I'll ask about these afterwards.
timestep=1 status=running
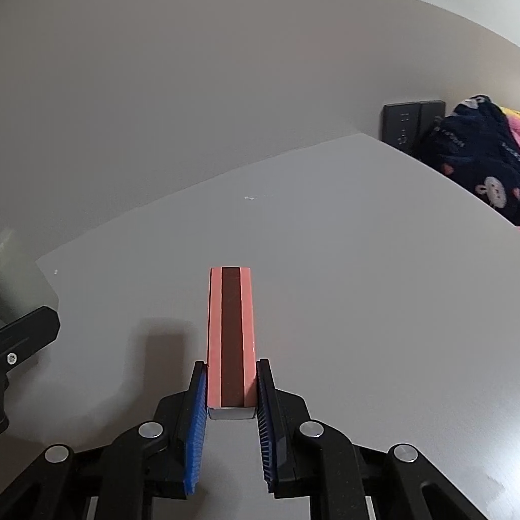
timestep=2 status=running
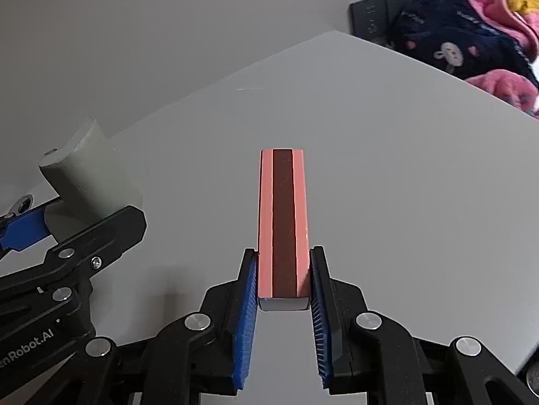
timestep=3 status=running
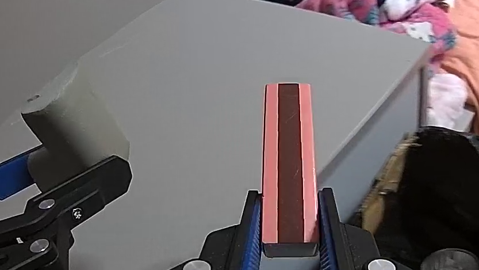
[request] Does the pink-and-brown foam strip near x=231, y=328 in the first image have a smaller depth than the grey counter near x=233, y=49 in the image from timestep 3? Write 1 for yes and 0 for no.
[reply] 1
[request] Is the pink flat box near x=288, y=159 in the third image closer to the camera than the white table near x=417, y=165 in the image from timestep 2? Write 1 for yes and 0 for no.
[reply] 1
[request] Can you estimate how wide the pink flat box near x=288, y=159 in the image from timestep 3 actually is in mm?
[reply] 18 mm.
